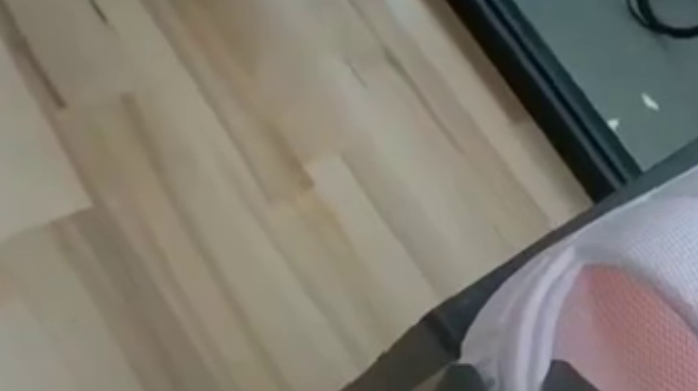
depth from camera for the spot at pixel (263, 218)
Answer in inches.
13.5
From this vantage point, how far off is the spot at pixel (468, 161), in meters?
0.398
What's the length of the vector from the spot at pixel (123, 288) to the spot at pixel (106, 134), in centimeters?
7.8
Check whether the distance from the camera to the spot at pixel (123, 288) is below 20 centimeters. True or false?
false
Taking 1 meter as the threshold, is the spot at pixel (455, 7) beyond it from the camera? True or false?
false
